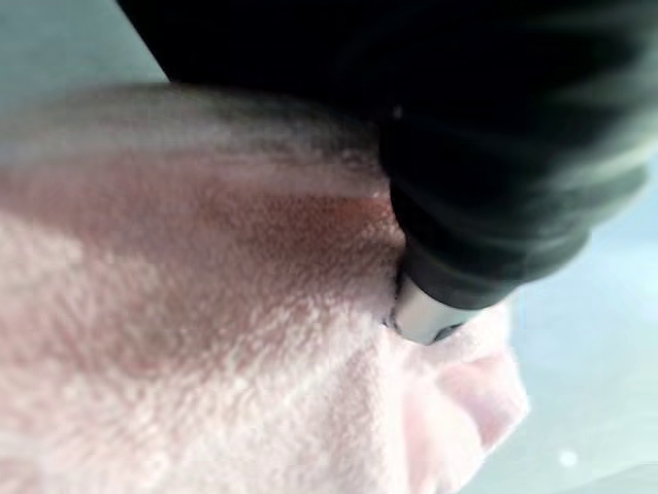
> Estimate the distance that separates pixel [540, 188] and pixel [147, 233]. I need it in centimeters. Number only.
10.5
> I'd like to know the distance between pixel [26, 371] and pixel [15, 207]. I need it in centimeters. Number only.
4.6
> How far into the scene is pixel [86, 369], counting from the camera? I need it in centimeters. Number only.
8.8
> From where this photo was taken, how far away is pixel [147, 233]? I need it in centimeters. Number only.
10.0
